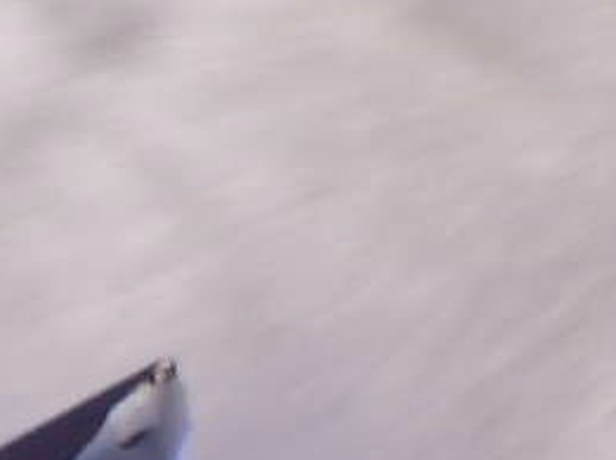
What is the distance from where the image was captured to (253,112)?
32.0 cm

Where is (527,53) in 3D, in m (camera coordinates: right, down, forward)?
(0.059, -0.049, 0.285)

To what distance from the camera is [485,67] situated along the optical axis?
0.290 meters

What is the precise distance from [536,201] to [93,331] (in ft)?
0.435

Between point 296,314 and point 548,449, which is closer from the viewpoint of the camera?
point 548,449

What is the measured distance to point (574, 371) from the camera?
0.250m

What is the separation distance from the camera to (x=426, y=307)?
273 millimetres

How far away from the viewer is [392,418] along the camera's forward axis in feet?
0.878

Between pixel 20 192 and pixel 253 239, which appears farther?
pixel 20 192

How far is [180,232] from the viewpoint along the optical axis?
0.317m

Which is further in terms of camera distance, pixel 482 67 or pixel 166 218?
pixel 166 218

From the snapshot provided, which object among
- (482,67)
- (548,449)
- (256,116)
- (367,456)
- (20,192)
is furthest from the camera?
(20,192)

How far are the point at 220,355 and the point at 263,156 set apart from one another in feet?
0.190

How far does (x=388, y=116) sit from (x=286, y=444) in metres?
0.093

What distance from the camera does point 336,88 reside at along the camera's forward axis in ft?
1.017

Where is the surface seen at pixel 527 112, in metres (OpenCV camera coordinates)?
(0.058, -0.032, 0.279)

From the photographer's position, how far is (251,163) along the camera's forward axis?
1.031ft

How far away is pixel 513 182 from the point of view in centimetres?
27.4

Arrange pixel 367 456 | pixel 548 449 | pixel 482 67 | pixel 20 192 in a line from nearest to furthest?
pixel 548 449
pixel 367 456
pixel 482 67
pixel 20 192

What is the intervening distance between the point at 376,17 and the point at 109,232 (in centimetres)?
10.1

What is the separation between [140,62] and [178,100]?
0.072 ft

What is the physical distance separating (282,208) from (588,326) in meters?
0.096

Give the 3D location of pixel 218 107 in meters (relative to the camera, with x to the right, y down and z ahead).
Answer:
(-0.026, -0.037, 0.327)
